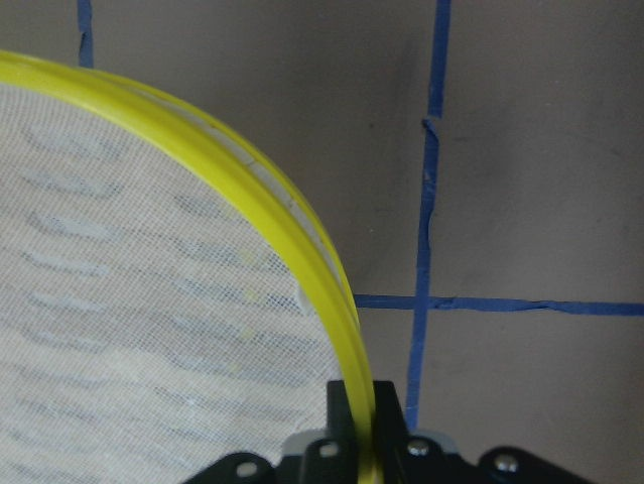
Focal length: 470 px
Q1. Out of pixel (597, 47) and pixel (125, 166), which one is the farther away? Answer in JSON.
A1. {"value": "pixel (597, 47)"}

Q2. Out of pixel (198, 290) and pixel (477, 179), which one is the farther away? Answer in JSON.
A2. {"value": "pixel (477, 179)"}

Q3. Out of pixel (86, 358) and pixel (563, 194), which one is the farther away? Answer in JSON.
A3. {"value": "pixel (563, 194)"}

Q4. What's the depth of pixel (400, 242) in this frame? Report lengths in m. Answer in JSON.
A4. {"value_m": 0.338}

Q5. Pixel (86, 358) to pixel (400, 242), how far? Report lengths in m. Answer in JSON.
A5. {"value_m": 0.218}

